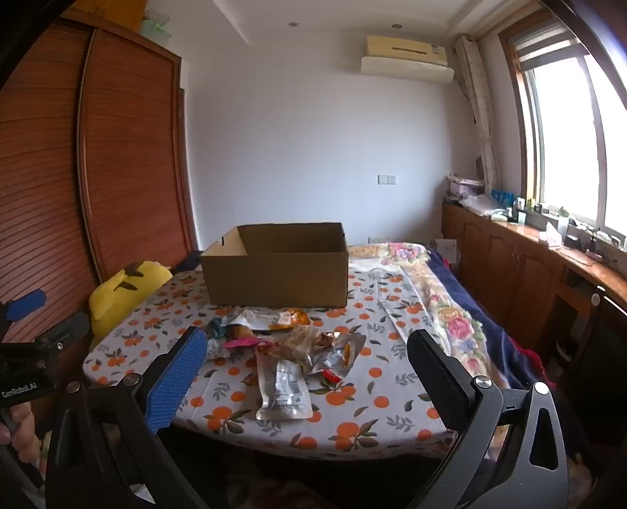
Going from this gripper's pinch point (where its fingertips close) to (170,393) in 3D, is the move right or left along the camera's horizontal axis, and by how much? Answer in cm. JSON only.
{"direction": "left", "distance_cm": 5.2}

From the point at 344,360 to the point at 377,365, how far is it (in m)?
0.06

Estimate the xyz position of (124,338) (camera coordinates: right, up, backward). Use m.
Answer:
(-0.383, -0.165, -0.378)

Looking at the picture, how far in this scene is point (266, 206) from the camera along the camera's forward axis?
2229 mm

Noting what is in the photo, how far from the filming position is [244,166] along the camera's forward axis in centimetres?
210.3

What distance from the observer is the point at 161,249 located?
3.605 ft

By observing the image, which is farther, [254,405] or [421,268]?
[421,268]

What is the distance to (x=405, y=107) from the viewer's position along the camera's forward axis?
176.5cm

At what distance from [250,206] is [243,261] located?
190.7 centimetres

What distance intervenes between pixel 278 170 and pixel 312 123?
545mm

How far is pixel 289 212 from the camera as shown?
2236 millimetres

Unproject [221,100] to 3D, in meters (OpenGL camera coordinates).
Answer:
(-0.831, 1.543, -1.861)

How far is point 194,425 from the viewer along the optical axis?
9.15 inches

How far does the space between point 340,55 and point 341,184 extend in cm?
129.7

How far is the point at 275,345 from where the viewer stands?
384 millimetres

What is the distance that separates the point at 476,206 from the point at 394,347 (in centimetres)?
171.2

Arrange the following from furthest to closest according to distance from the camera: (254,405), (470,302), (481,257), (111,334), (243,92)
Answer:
(243,92) > (481,257) > (470,302) > (111,334) > (254,405)

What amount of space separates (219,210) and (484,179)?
2533mm

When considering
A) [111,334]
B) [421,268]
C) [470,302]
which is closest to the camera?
[111,334]

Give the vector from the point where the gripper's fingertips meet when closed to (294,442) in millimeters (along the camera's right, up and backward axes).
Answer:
(-16, -176, -92)

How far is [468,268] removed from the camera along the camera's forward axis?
1.64 m

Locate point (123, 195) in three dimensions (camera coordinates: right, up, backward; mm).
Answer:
(-793, 276, -793)

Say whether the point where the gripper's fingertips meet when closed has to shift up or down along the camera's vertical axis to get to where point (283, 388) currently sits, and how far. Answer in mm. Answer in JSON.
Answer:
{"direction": "down", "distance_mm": 133}

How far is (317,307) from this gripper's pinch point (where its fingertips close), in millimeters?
369

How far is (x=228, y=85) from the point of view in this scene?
1798 mm

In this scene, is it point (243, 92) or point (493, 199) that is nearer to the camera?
point (493, 199)

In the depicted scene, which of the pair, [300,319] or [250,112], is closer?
[300,319]
